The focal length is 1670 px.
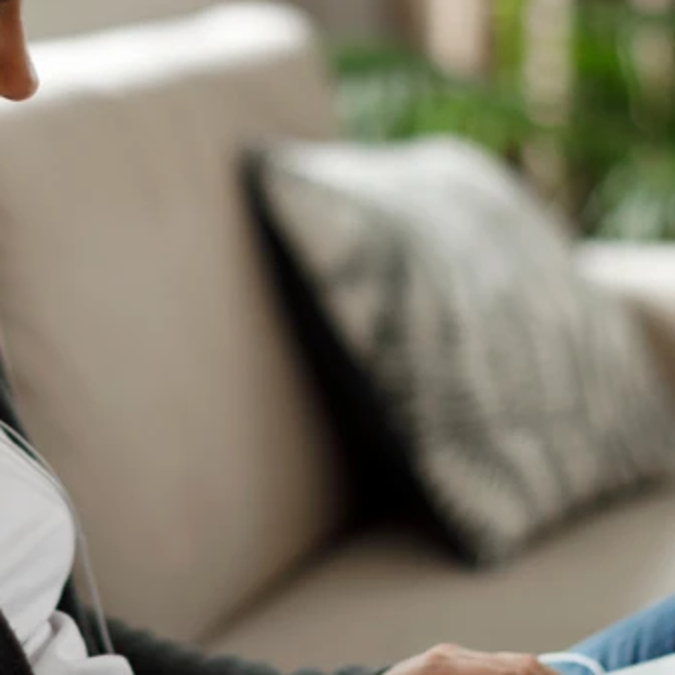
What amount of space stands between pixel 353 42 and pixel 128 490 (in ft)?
4.57

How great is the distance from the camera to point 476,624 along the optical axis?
1534mm

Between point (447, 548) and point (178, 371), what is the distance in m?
0.38

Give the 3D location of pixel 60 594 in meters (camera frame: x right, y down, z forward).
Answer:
(-0.18, 0.17, 1.09)

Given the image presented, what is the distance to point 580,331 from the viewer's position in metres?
1.89

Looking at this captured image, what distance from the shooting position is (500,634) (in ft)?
4.96

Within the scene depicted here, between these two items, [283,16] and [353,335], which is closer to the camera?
[353,335]

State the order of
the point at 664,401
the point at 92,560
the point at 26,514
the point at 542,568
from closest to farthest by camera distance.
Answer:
the point at 26,514 → the point at 92,560 → the point at 542,568 → the point at 664,401

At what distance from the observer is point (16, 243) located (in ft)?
4.62

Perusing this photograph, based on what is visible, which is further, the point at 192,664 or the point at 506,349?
the point at 506,349

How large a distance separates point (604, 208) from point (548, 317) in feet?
3.16

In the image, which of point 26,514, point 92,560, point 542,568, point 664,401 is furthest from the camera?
point 664,401

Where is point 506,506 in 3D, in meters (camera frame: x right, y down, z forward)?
(0.17, 0.17, 1.72)

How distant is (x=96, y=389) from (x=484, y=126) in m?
1.31

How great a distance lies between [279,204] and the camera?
172cm

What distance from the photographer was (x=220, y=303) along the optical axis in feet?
5.39

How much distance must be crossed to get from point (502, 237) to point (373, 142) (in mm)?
737

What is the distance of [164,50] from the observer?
184 centimetres

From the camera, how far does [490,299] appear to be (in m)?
1.78

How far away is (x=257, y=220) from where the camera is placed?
5.76 feet

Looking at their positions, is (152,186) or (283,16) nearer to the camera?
(152,186)

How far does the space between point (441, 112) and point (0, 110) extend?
1.20m

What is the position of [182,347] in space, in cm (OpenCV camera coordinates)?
(-15, 1, 157)
